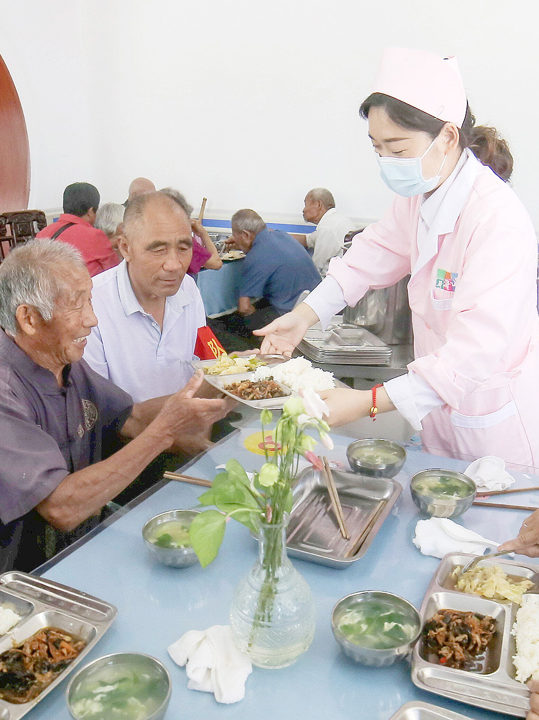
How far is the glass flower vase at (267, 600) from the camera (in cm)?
116.6
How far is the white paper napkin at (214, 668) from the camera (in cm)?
117.6
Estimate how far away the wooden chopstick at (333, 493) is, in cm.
155.3
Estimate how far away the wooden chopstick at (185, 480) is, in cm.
185.4
